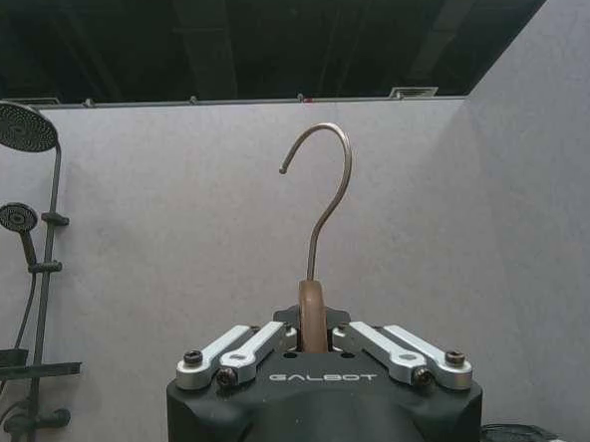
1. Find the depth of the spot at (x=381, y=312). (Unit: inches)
About 60.0 inches.
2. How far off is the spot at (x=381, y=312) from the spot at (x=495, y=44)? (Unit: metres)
3.894 metres
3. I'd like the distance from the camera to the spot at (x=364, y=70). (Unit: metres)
Estimated at 4.562 metres.
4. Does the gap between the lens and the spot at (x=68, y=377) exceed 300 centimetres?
No.
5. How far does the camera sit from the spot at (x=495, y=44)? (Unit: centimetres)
415.8 centimetres.
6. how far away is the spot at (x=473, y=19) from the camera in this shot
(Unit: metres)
Looks like 4.026 metres.
